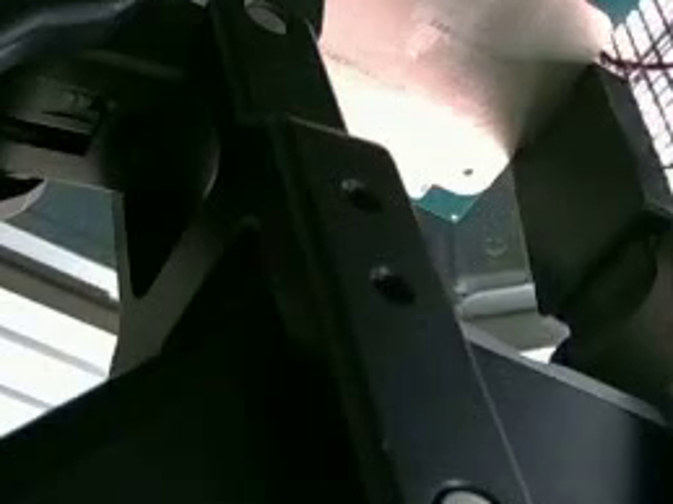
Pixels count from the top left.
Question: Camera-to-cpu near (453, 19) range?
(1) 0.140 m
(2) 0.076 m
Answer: 1

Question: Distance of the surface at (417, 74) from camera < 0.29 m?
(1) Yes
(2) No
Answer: 1

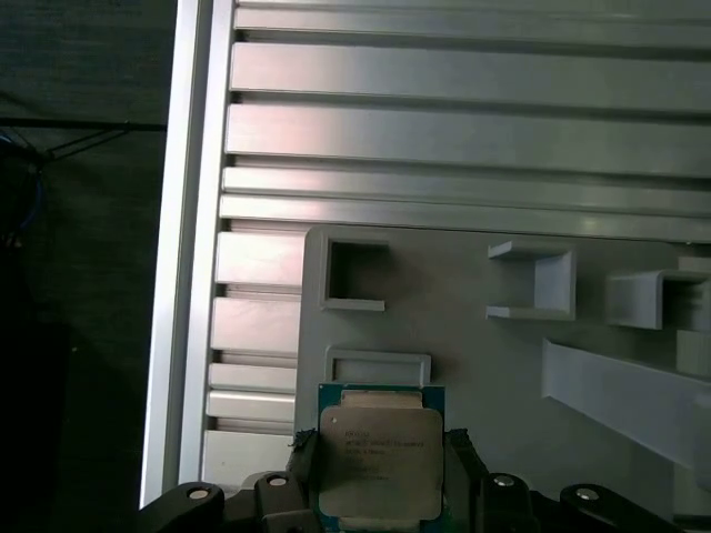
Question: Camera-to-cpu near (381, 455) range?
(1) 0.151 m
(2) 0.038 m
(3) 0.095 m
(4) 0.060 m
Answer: 1

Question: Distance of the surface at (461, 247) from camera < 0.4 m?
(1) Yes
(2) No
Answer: 1

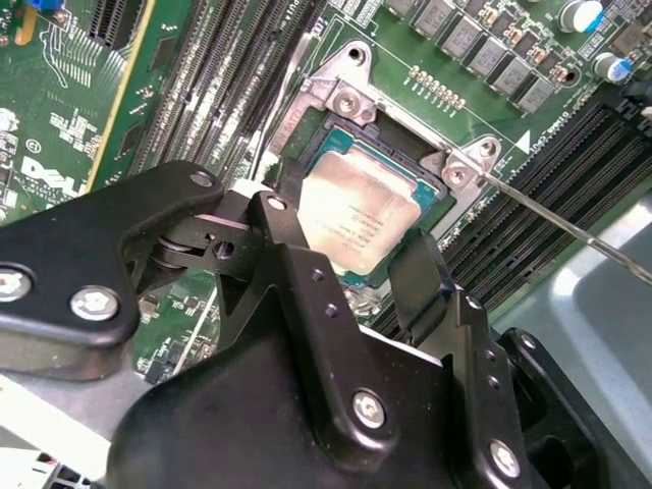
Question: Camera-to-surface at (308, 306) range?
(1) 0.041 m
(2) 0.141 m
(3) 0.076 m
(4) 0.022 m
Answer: 3

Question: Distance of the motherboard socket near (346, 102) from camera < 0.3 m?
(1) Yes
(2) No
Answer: 1

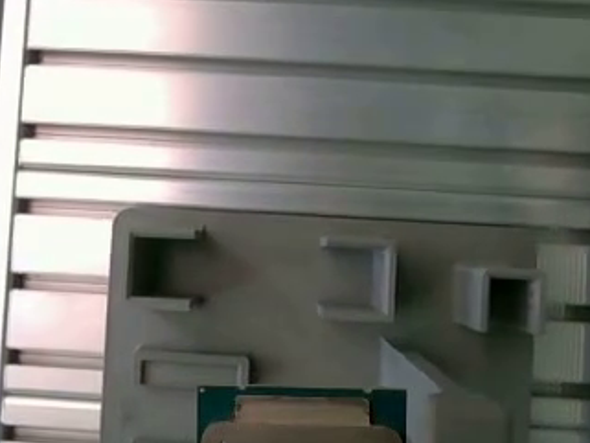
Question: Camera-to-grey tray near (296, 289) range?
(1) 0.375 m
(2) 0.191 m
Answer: 1

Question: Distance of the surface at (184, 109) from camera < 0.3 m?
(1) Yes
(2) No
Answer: 2

